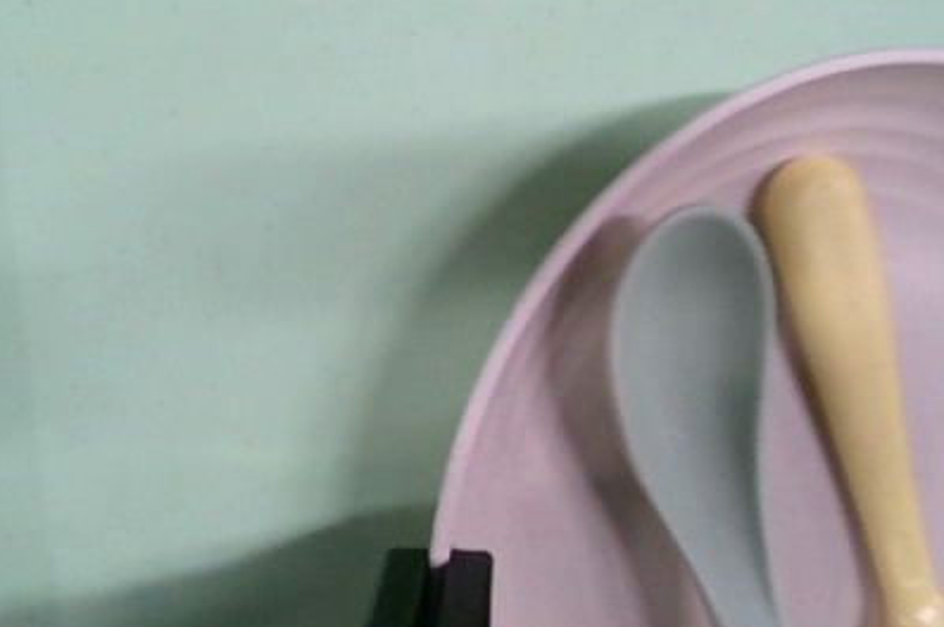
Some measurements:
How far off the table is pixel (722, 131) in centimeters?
2.2

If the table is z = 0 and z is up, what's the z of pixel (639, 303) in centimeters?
1.6

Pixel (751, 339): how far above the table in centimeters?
1.9

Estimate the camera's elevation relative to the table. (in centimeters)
17.2

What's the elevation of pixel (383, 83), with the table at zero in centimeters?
0.0

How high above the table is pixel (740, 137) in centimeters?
2.0

